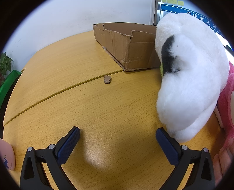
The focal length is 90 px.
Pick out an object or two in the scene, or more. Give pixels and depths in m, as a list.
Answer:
- wooden table (90, 102): 0.139 m

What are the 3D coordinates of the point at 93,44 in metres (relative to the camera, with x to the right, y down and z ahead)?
(-0.095, -0.228, 0.302)

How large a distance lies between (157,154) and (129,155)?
0.121ft

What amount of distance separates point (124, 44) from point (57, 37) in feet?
2.64

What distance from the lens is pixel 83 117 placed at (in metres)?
0.12

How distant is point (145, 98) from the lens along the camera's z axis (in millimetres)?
145

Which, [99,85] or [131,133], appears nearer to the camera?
[131,133]

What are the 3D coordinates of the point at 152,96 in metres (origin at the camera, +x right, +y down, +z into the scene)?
(0.060, -0.007, 0.148)

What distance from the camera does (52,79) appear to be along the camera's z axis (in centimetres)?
17.6

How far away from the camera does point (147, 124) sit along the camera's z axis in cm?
11.9

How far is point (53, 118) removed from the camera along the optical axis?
12.0cm

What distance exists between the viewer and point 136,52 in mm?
149

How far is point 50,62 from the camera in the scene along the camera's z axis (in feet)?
0.78

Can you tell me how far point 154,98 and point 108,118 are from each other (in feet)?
0.28

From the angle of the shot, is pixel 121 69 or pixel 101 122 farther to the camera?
pixel 121 69

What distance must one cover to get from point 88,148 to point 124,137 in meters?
0.05

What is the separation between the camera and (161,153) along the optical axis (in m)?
0.09

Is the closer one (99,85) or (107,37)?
(99,85)
